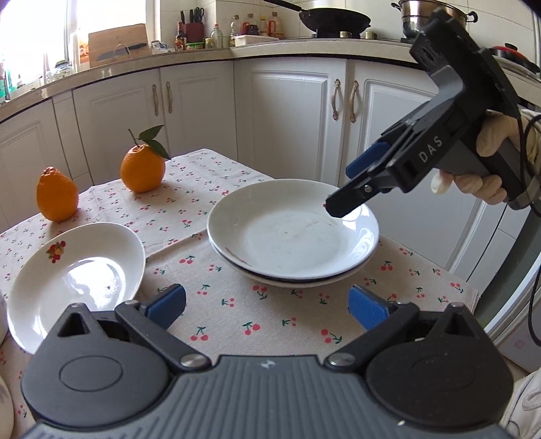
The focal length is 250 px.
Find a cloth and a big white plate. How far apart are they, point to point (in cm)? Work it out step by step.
Cloth: at (232, 314), depth ≈ 21.0 cm
Big white plate: at (273, 227), depth ≈ 29.7 cm
Gap across the image ≈ 8.5 cm
Depth gap = 29.7 − 21.0 = 8.7 cm
Total distance = √(gap across the image² + depth gap²) = √(8.5² + 8.7²) = 12.2 cm
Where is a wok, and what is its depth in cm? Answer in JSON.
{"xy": [337, 20], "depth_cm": 71.6}
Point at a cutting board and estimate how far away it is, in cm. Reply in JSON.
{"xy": [102, 42], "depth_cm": 85.8}
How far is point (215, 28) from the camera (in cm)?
104.3
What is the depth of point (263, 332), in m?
0.20
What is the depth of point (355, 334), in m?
0.19
